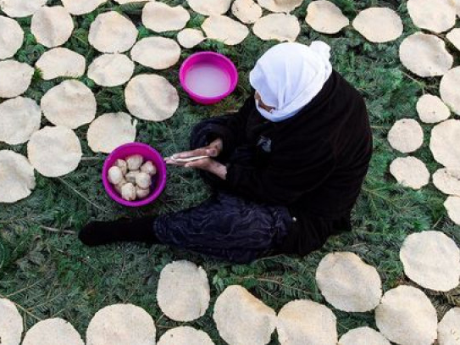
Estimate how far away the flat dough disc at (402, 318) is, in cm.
148.9
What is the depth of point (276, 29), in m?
1.94
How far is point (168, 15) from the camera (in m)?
1.94
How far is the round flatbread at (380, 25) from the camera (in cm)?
194.7
